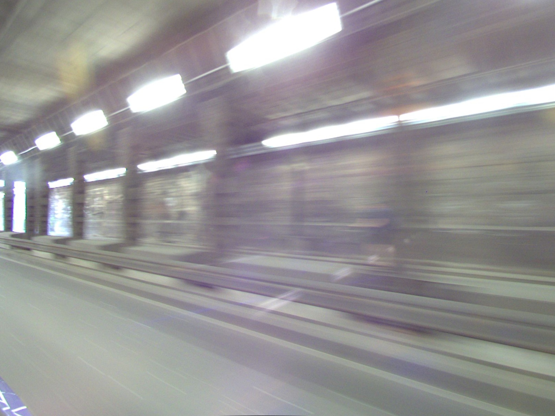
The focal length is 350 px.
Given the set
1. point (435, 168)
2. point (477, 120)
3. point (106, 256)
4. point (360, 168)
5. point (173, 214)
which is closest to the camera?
point (106, 256)

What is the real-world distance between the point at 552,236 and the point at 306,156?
24.1ft

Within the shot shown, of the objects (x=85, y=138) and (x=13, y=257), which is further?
(x=13, y=257)

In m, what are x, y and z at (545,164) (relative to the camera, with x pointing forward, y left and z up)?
(8.32, -6.25, 0.99)

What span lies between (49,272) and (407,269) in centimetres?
984

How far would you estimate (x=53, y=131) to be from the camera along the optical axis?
37.5 ft

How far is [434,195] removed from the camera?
9.83 meters

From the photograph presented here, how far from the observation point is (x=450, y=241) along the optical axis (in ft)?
31.1

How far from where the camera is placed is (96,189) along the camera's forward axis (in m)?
23.9

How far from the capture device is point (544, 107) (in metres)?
8.28

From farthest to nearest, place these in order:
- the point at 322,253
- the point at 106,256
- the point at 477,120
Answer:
the point at 322,253 > the point at 477,120 > the point at 106,256

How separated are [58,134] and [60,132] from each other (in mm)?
97

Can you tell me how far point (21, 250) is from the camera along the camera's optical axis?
13689 mm

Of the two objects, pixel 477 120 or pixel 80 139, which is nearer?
pixel 477 120

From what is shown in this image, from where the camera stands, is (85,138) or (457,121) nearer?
(457,121)

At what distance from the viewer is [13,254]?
13108mm

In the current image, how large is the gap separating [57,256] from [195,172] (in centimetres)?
769

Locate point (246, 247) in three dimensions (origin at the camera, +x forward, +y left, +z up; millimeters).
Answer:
(14353, 1304, -1594)

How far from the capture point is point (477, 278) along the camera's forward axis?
28.3 ft

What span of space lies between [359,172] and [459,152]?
2.91 meters

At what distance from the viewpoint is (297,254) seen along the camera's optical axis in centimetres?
1257

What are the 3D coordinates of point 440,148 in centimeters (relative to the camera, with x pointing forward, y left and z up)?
(975, -450, 160)

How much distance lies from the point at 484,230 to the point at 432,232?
4.07ft
